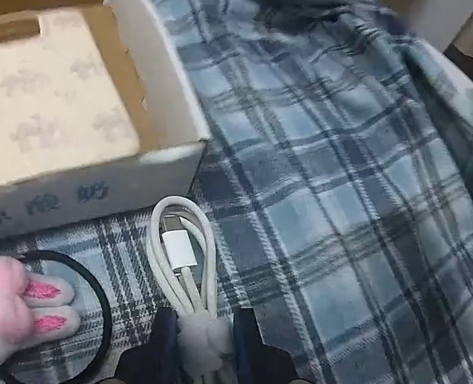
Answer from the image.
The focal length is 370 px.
Question: depth of the surface at (369,93)
A) 22.9 cm
B) 38.6 cm
Answer: A

Question: How far from the camera would you say the surface at (369,356) is?
A) 6.8 cm
B) 30.4 cm
C) 14.4 cm
D) 64.3 cm
Answer: C

Question: Measure the straight-line distance from the surface at (307,290) to the surface at (131,178).
A) 15.1 cm
B) 9.0 cm
C) 5.3 cm
Answer: B

Question: Is it the surface at (217,190) or the surface at (232,119) that's farther from the camera?
A) the surface at (232,119)
B) the surface at (217,190)
Answer: A

Question: Please tell me the depth of the surface at (232,257) as seen from the camera.
A) 15.6 cm
B) 7.8 cm
Answer: A

